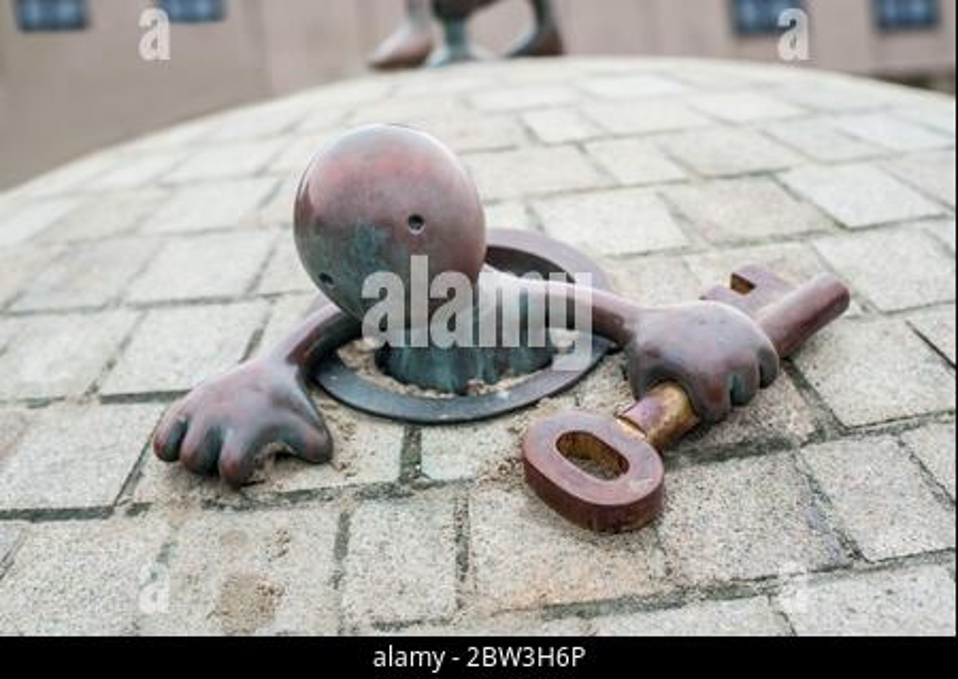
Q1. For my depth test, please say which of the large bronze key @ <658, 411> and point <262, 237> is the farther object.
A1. point <262, 237>

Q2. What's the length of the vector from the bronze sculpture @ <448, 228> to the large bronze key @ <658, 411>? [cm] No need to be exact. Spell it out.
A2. twenty-eight centimetres

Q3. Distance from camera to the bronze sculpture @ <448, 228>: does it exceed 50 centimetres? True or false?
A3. true

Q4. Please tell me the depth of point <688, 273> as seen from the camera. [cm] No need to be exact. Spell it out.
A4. one hundred seventy-three centimetres

